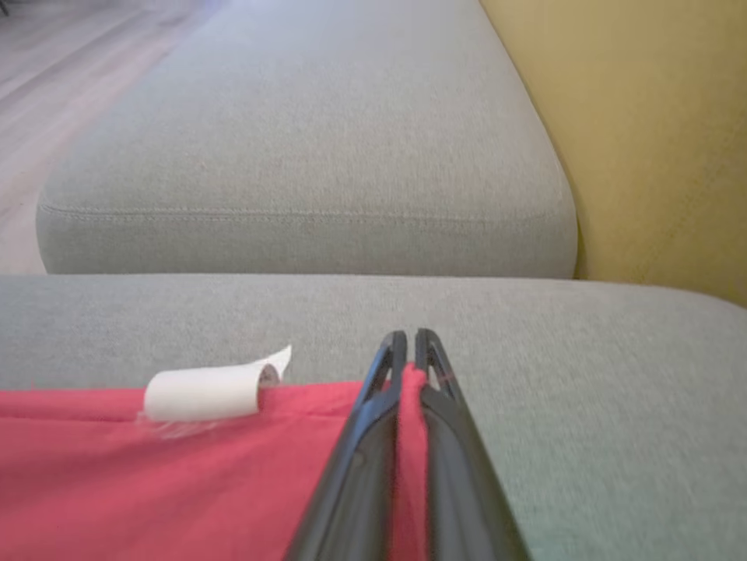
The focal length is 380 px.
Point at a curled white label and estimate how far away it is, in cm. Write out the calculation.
Pixel: (206, 389)
Edge pixels: (214, 367), (225, 419)
Apparent span = √((225 - 214)² + (419 - 367)²) = 53 px
Physical span ≈ 2.4 cm
Distance from the camera = focal length × physical span / apparent span = 380 × 2.4 / 53 = 17.2 cm
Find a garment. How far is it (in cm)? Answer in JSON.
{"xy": [102, 476], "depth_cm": 14.5}
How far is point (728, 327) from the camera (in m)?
0.247
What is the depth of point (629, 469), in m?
0.168
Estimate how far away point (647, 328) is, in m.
0.236
